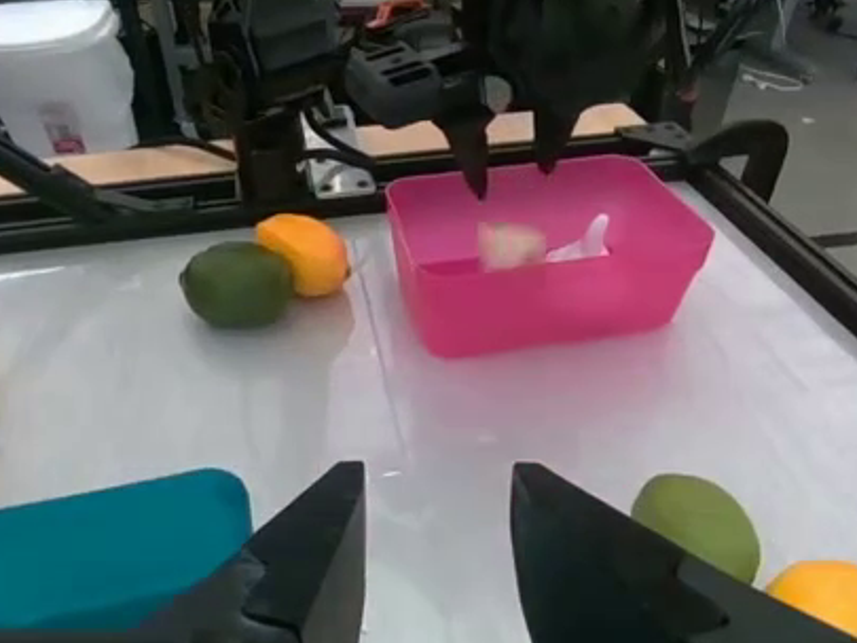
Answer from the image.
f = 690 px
Please tell me how long the yellow fruit at column 299, row 237 is.
1. 6.7 centimeters 2. 10.4 centimeters
Answer:
1
Determine whether the bright pink basket or the green fruit at column 684, row 506 is closer to the camera.
1. the bright pink basket 2. the green fruit
Answer:
2
How wide is the yellow fruit at column 299, row 237, for grasping purposes?
1. 1.9 centimeters 2. 3.7 centimeters 3. 1.0 centimeters 4. 7.2 centimeters
Answer:
2
Estimate the camera's range to the yellow fruit at column 299, row 237.
1. 46.0 centimeters 2. 25.7 centimeters
Answer:
1
